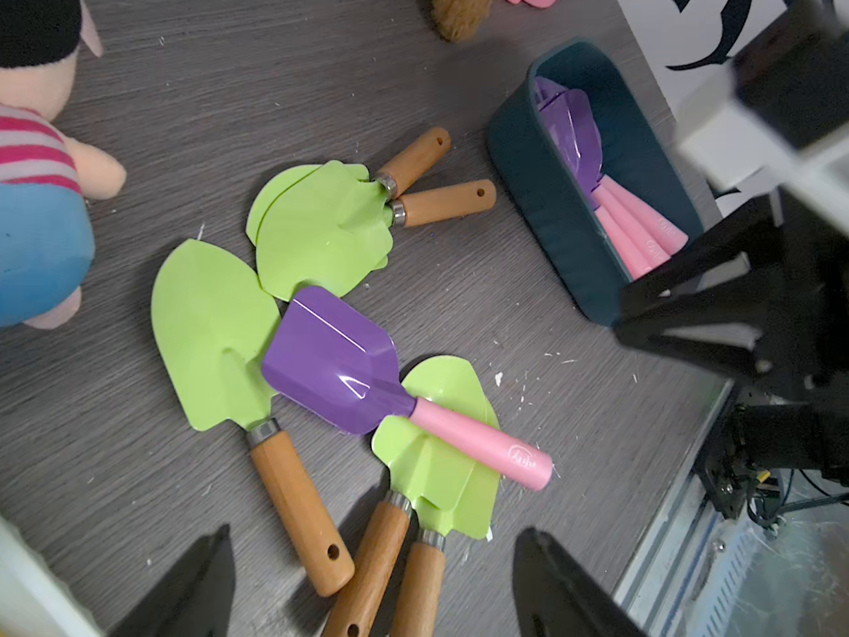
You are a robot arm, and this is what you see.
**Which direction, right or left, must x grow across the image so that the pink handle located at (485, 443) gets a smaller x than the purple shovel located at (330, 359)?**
left

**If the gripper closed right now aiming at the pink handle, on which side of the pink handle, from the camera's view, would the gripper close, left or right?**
left

